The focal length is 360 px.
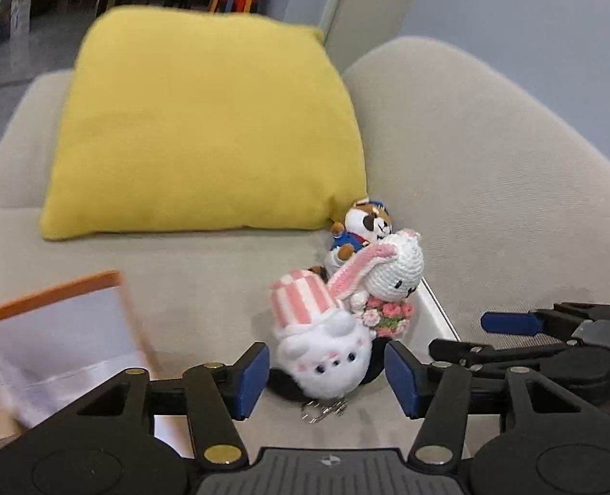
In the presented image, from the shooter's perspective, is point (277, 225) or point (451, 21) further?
point (451, 21)

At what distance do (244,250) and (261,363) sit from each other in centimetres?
29.6

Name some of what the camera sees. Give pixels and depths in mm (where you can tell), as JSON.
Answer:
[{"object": "striped pink hat", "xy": [303, 301], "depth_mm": 265}, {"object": "sofa seat", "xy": [212, 270], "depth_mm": 378}, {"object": "metal keyring", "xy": [322, 409]}, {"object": "yellow cushion", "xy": [202, 121], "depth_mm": 381}]

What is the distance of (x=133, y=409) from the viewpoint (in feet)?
0.24

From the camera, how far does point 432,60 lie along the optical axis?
46.9 cm

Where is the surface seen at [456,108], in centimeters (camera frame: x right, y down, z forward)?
(19.4, -18.3, 41.3)

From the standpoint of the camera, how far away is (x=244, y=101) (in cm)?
40.7

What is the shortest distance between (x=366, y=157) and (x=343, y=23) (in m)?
1.46

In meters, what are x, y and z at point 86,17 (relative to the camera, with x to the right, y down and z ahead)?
(-2.023, -2.112, 2.310)

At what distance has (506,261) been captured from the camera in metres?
0.33

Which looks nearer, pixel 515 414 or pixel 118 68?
pixel 515 414

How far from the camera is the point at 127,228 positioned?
37.4cm

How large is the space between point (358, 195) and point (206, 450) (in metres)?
0.42

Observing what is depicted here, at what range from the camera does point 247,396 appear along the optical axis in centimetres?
10.2

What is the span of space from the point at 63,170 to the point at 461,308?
0.48m

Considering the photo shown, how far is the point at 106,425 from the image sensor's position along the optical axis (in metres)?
0.06

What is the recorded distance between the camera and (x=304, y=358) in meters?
0.25
